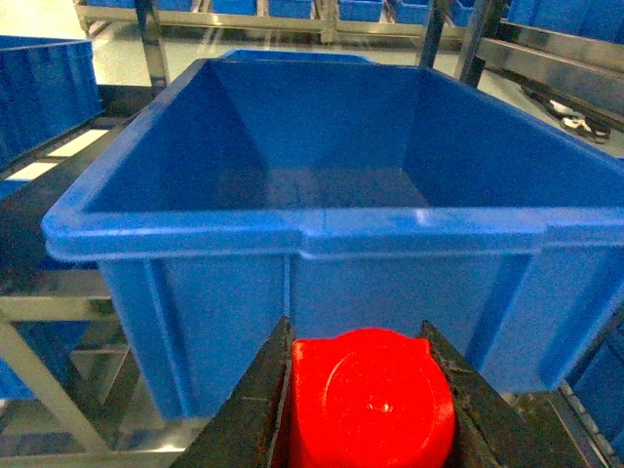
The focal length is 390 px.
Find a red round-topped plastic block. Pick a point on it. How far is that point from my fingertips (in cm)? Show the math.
Where the fingertips would meet: pixel (352, 330), depth ≈ 10.1 cm
Red round-topped plastic block: pixel (370, 404), depth ≈ 6.7 cm
Forward = object depth − fingertip depth = 6.7 − 10.1 = -3.4 cm
Right of the fingertips ≈ 0.0 cm
Down from the fingertips ≈ 0.5 cm
Total distance = √(forward² + right² + down²) = √((-3.4)² + 0.0² + 0.5²) = 3.4 cm
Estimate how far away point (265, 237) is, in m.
0.179
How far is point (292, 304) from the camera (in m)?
0.213
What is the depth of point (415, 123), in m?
0.631
